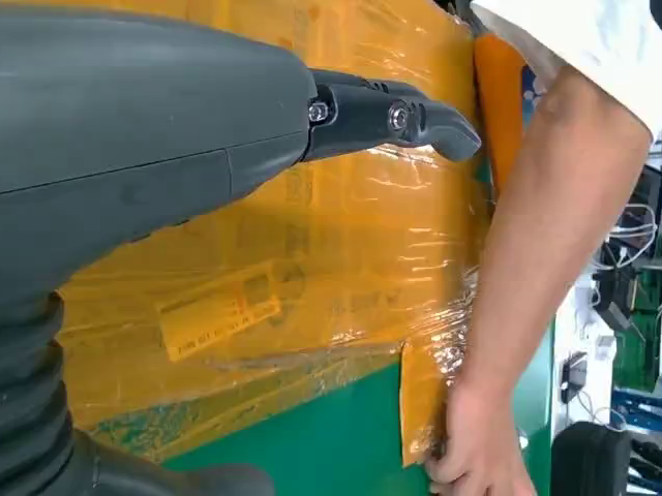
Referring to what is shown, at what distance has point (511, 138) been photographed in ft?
1.53

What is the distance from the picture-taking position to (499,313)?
0.37 m

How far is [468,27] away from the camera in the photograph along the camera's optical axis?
463 mm

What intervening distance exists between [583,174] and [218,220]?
271mm

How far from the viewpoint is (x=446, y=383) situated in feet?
1.49

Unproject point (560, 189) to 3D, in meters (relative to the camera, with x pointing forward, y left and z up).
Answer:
(0.335, -0.180, 0.046)

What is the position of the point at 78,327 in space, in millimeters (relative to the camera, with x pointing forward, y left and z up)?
(198, 109, -34)

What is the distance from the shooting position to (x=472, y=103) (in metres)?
0.48

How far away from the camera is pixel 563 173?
0.33 meters

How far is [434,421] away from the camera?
439mm

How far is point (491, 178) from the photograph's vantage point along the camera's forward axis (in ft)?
1.68

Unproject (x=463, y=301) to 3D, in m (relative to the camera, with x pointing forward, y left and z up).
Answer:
(0.476, -0.146, -0.059)

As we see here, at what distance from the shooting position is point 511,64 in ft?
1.47
